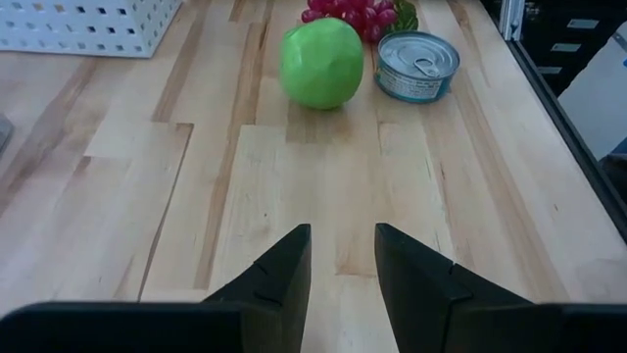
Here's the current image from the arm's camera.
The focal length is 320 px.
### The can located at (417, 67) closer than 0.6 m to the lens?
yes

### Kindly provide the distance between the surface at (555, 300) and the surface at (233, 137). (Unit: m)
0.283 m

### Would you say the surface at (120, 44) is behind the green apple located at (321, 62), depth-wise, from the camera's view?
yes

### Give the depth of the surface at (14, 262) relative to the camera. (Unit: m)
0.218 m

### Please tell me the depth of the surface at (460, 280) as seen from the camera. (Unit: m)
0.066 m

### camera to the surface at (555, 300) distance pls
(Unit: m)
0.219 m

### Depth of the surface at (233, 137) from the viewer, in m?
0.293 m

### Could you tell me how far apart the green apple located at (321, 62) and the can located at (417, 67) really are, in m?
0.114 m

